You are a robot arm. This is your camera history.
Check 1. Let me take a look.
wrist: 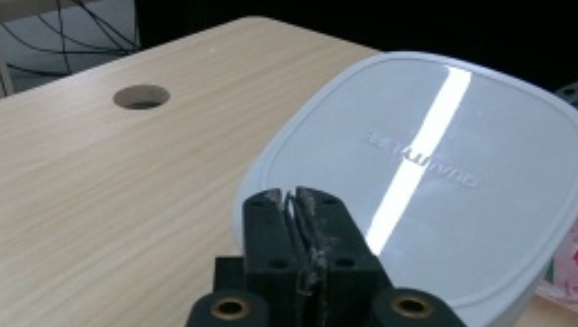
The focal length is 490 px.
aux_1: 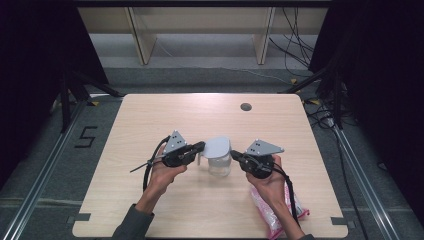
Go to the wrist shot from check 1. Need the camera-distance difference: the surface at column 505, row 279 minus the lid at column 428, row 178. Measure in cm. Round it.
Around -2 cm, I think.
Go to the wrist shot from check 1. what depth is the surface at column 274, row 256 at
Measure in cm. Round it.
It's roughly 8 cm from the lens.
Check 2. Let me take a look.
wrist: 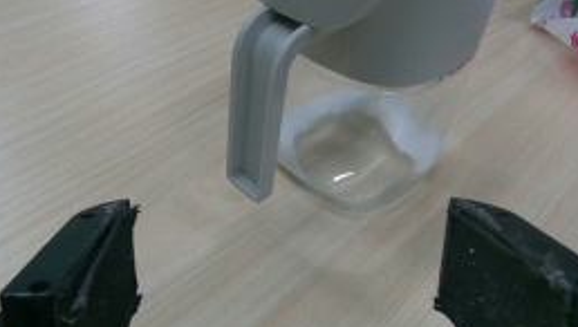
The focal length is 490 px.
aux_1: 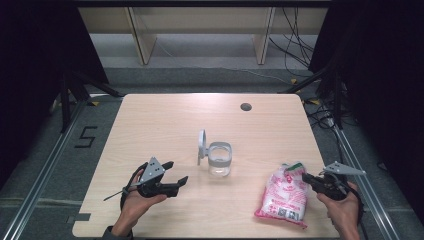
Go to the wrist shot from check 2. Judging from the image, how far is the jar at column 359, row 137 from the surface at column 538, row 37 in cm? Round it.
That's roughly 19 cm.
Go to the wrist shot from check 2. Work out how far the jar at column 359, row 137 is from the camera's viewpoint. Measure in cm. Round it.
Estimated at 26 cm.
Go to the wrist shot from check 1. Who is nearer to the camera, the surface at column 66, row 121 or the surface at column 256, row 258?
The nearer one is the surface at column 256, row 258.
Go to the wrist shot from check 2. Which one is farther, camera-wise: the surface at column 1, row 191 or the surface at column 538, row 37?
Farther: the surface at column 538, row 37
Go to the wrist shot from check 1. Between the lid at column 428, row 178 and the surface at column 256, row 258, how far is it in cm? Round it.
About 5 cm, straight-line.
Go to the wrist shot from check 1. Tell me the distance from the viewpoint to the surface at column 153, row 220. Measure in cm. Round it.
It's roughly 29 cm from the lens.
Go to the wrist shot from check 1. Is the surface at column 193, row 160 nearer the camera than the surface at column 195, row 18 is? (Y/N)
Y
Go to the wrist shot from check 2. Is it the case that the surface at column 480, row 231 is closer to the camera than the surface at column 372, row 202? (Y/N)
Y
